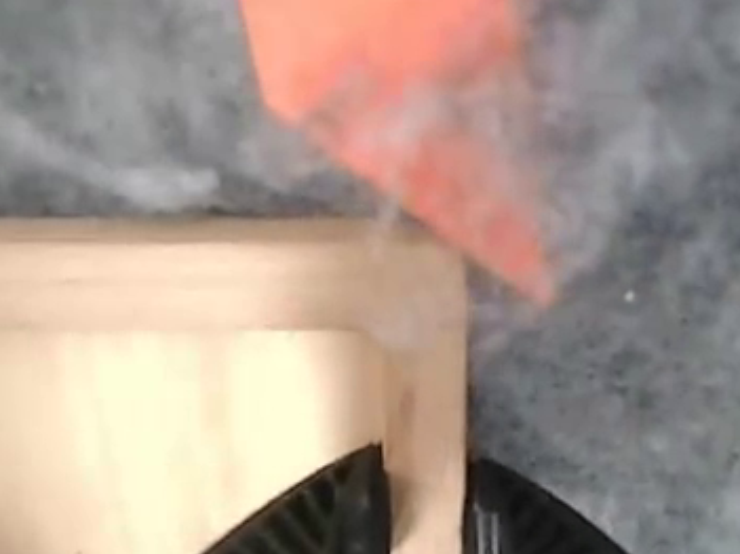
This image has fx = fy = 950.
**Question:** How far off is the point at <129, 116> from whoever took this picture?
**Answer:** Approx. 106 mm.

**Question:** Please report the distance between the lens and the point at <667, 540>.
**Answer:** Approx. 118 mm.

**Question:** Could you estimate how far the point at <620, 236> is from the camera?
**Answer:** Approx. 103 mm.

